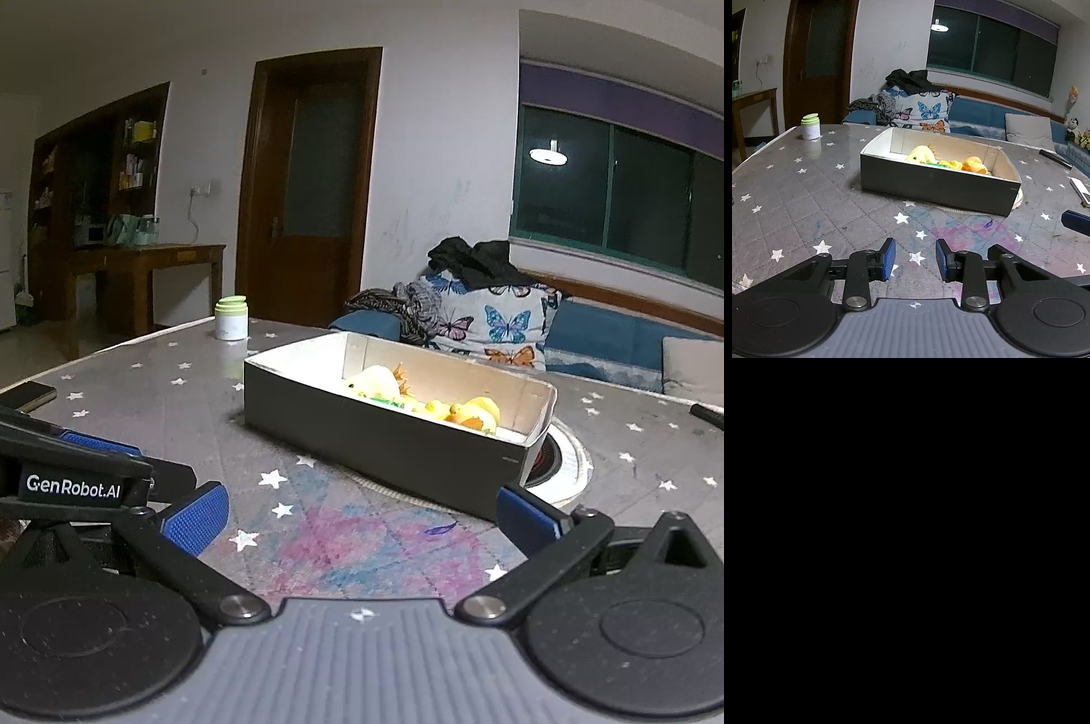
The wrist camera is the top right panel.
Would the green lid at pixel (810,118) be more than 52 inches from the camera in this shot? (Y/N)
N
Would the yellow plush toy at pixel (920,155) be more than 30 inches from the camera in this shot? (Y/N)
N
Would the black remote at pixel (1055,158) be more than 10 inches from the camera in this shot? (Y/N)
Y
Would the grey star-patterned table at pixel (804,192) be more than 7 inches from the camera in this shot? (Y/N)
Y
